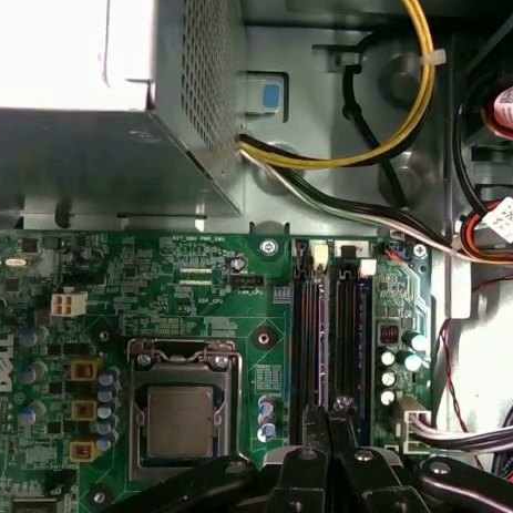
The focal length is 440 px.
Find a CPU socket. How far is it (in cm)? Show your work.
Location: (184, 382)
Opposite edges: (130, 411), (241, 410)
Apparent size = sqrt((241 - 130)**2 + (411 - 410)**2) = 111 px
Actual size ~ 5.1 cm
Distance = focal length * actual size / apparent size = 440 * 5.1 / 111 = 20.2 cm
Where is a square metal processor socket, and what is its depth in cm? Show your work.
Location: (180, 410)
Opposite edges: (180, 386), (180, 458)
Apparent size = 458 - 386 = 72 px
Actual size ~ 3.3 cm
Distance = focal length * actual size / apparent size = 440 * 3.3 / 72 = 20.2 cm
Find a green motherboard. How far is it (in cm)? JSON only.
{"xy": [118, 360], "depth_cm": 20.5}
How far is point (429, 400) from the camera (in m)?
0.208
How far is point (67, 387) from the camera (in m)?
0.203
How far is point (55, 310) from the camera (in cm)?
19.6
